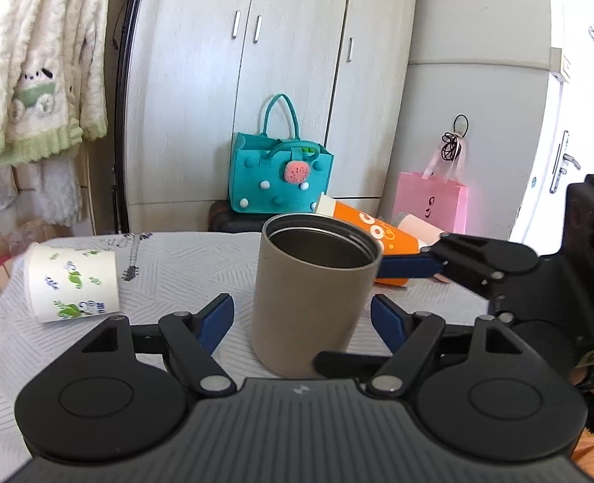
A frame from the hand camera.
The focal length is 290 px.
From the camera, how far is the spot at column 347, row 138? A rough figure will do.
approximately 1075 mm
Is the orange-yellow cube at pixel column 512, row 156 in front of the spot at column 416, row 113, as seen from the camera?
no orange-yellow cube in view
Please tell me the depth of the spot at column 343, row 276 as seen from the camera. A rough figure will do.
approximately 150 mm
